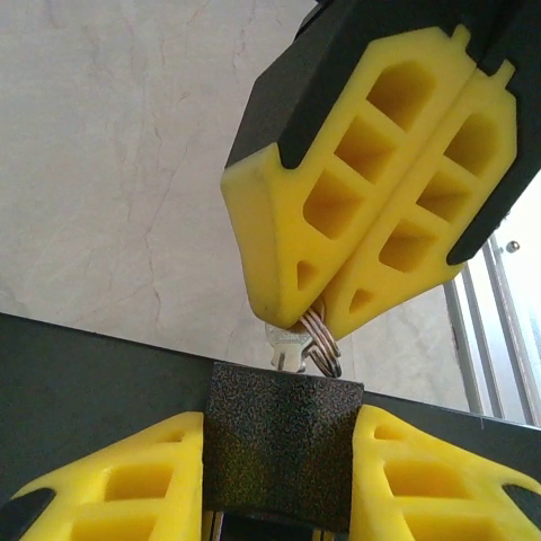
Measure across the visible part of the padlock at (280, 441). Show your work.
Physical size: about 2.6 cm
Endpoints: (269, 517), (291, 375)
Size in pixels = sqrt((291 - 269)^2 + (517 - 375)^2) = 144 px
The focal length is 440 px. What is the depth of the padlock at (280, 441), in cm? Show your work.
Depth = focal length * physical size / size in pixels = 440 * 2.6 / 144 = 7.9 cm
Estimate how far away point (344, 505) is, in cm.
8.1
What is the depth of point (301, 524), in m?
0.080
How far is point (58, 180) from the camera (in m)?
0.314
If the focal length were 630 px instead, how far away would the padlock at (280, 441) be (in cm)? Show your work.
Depth = focal length * physical size / size in pixels = 630 * 2.6 / 144 = 11.4 cm
